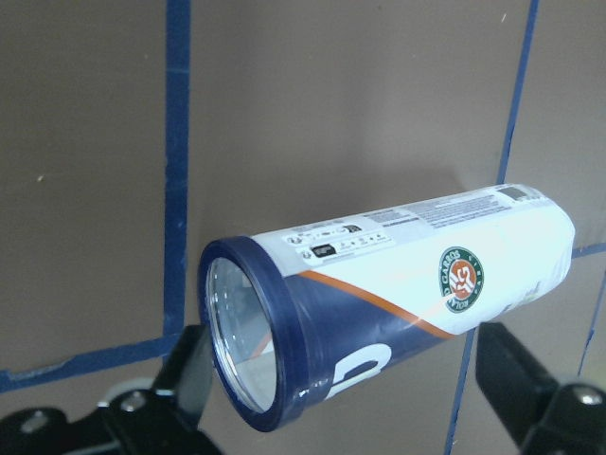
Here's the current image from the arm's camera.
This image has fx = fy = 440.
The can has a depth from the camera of 15 cm.
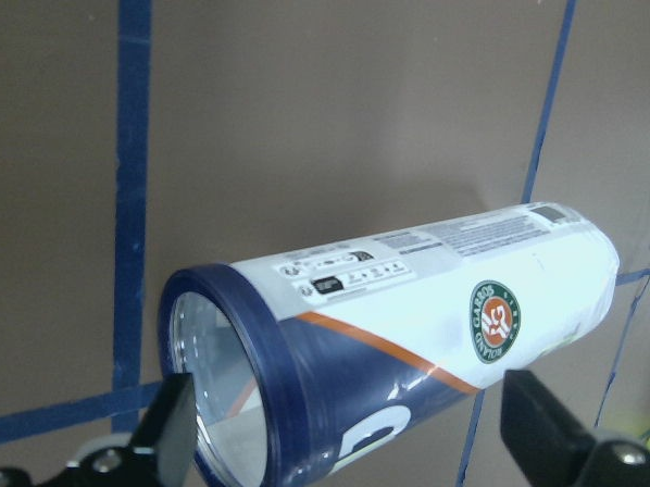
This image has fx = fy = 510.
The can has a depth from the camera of 14 cm.
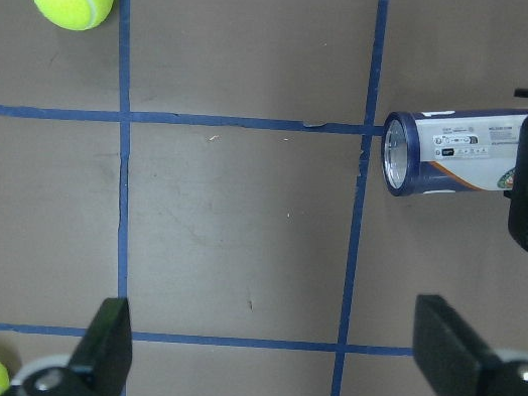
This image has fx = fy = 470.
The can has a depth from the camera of 38 cm.
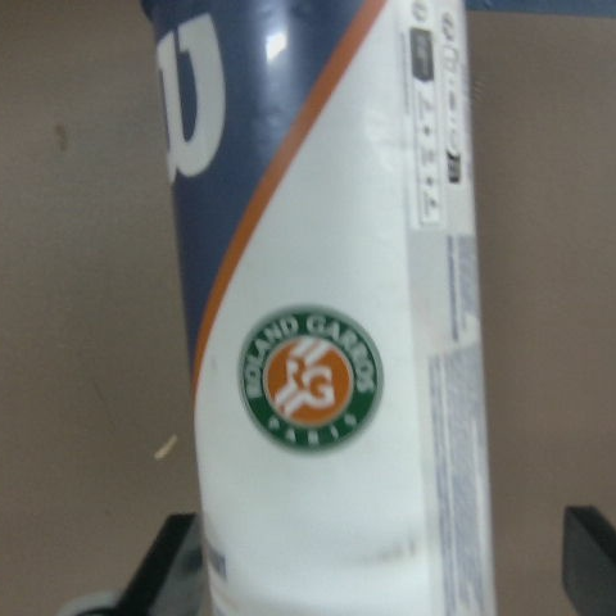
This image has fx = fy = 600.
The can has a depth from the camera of 9 cm.
